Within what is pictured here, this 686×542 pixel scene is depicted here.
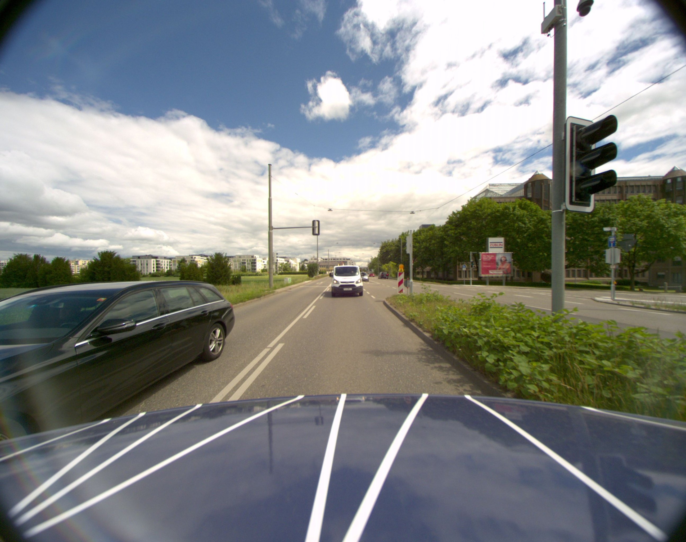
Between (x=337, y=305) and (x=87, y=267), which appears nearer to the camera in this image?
(x=337, y=305)

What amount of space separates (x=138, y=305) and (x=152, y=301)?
324 mm

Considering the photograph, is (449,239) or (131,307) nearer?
(131,307)

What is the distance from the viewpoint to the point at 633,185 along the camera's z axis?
53.6 meters

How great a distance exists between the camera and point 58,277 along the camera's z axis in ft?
112

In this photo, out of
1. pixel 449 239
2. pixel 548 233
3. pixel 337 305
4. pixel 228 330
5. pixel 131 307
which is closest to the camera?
pixel 131 307

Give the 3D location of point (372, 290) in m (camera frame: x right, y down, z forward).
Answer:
(2.34, 1.40, 20.10)

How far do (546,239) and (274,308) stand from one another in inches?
1371

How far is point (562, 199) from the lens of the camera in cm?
382

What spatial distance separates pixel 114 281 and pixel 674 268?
83.6 metres

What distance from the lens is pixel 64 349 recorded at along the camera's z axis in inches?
94.2

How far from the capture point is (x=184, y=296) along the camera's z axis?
4079mm

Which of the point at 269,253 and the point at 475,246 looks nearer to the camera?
the point at 269,253

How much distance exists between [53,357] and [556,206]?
6.51 m

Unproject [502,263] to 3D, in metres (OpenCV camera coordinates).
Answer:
(21.75, -1.42, 33.06)

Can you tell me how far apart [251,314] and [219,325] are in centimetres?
554

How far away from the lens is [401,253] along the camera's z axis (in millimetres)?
65544

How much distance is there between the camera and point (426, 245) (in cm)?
4685

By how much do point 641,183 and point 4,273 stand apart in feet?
393

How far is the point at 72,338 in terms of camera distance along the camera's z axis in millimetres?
3063

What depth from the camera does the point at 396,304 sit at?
993 centimetres

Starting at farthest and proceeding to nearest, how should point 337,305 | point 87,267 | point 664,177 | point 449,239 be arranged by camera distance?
1. point 664,177
2. point 449,239
3. point 87,267
4. point 337,305

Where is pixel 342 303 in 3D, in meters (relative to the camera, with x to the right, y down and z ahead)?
(-0.10, 1.55, 12.44)
